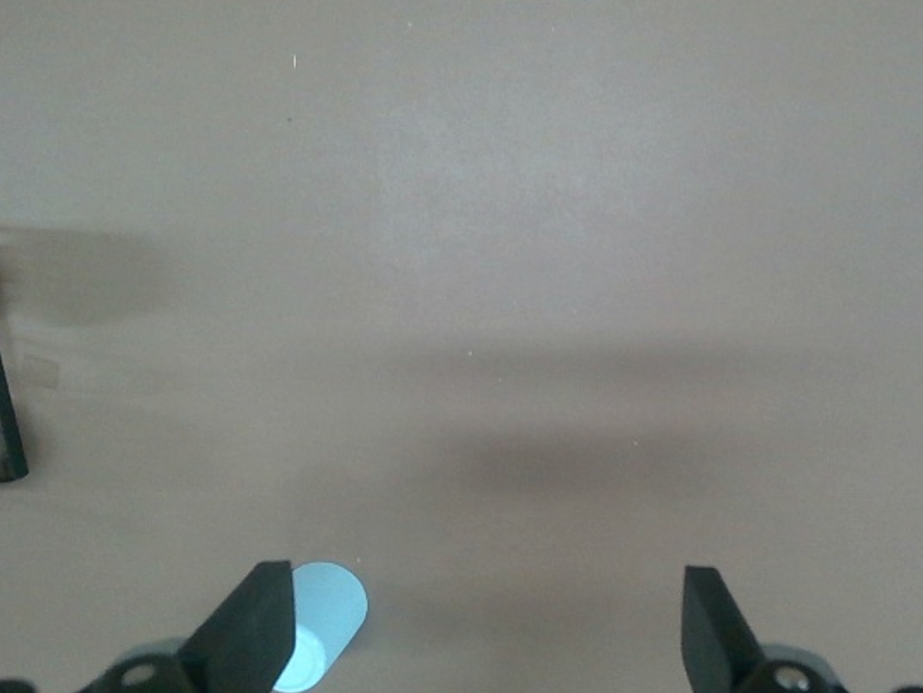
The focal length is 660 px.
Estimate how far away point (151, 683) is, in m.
0.105
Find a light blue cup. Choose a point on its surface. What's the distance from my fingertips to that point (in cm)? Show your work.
Where the fingertips would meet: at (495, 580), depth ~ 16.4 cm
Light blue cup: at (332, 601), depth ~ 52.9 cm
Ahead = object depth - fingertip depth = 52.9 - 16.4 = 36.5 cm
Right of the fingertips ~ -15.6 cm
Down from the fingertips ~ 15.1 cm
Straight-line distance = sqrt(ahead**2 + right**2 + down**2) = sqrt(36.5**2 + (-15.6)**2 + 15.1**2) = 42.5 cm
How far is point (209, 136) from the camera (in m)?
0.511
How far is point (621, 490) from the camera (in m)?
0.554
